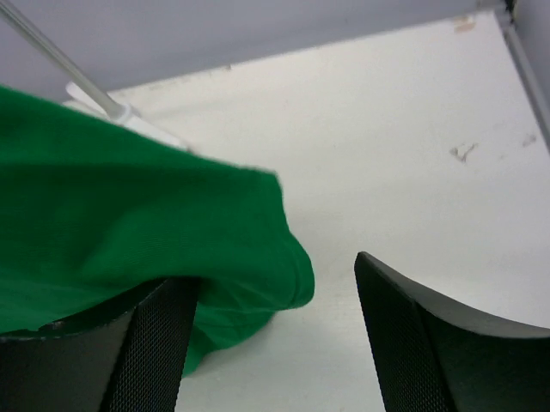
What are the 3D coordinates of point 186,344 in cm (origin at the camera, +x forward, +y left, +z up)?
(12.7, 3.6, -5.0)

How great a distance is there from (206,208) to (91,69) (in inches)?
28.94

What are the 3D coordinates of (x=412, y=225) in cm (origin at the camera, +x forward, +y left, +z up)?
(41.1, -15.9, -1.7)

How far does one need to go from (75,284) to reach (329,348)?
32.1 centimetres

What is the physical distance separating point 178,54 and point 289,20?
226 millimetres

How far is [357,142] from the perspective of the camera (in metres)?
0.482

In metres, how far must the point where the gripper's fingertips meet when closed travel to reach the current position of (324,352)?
0.269

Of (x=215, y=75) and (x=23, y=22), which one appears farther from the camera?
(x=215, y=75)

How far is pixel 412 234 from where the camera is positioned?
40.5 centimetres

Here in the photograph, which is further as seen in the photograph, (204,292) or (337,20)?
(337,20)

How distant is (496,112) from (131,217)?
0.494 metres

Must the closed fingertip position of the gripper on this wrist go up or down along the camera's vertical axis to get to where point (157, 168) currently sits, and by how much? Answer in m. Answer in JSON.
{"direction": "up", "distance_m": 0.032}

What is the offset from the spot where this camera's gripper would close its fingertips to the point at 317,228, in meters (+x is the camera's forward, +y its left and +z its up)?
(0.292, -0.048, -0.005)

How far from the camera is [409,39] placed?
1.778 feet

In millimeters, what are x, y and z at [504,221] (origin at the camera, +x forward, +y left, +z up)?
(384, -256, -12)

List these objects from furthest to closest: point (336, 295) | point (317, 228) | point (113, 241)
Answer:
point (317, 228) → point (336, 295) → point (113, 241)

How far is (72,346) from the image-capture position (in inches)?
2.37

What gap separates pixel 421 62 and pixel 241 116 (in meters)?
0.295

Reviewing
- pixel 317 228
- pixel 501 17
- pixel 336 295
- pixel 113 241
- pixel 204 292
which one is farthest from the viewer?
pixel 501 17

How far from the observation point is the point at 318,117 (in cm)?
52.1

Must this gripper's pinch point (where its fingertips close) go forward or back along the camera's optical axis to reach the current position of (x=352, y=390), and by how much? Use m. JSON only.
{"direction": "forward", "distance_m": 0.202}

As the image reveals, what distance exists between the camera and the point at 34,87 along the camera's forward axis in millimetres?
735

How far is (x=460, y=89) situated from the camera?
1.561ft

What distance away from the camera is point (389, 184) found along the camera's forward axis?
441mm

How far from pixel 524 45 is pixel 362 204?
1.179 ft

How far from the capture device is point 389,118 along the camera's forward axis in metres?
0.486

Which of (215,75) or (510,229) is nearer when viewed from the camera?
(510,229)
